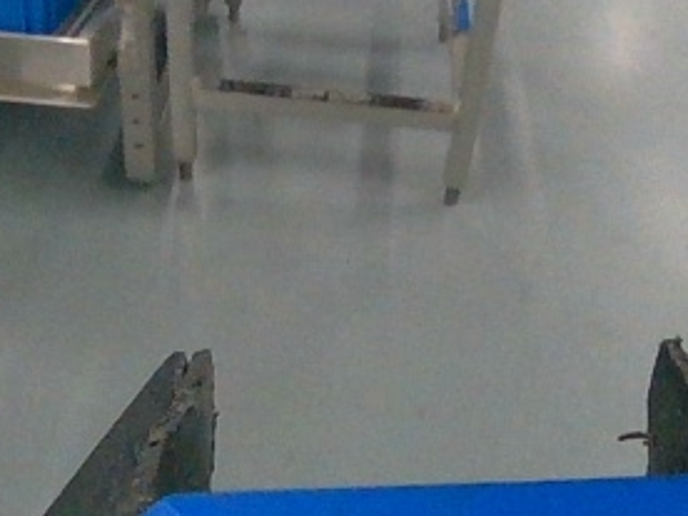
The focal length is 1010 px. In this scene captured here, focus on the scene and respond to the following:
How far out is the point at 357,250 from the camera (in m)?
1.64

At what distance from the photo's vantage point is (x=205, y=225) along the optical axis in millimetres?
1664

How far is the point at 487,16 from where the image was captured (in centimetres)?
149.5

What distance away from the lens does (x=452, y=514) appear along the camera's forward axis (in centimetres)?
6.6

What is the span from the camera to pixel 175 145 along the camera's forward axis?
1.70 m

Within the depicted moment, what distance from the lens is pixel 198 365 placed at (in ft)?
0.31

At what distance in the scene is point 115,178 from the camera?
1741 millimetres

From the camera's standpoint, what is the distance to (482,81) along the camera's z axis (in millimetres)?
1573
